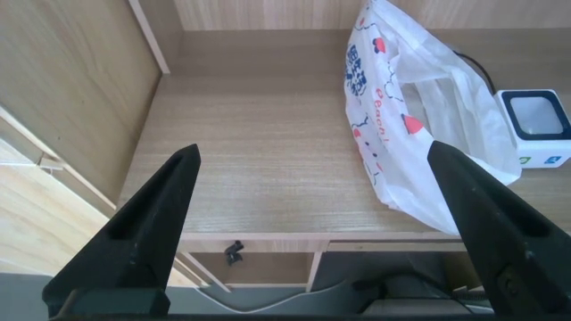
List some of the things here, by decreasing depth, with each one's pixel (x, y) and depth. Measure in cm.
white plastic bag: [406, 90], 53.2 cm
small black plastic part: [233, 256], 45.4 cm

